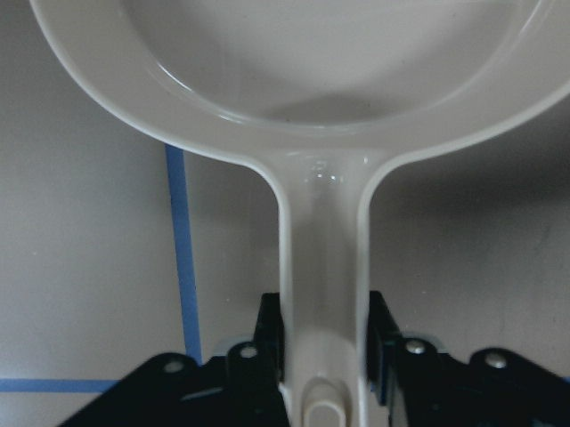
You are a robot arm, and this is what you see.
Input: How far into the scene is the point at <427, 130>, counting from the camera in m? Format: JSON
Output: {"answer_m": 0.157}
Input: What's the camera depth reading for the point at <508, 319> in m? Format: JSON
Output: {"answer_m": 0.248}
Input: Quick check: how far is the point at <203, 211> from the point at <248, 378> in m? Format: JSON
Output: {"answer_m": 0.151}
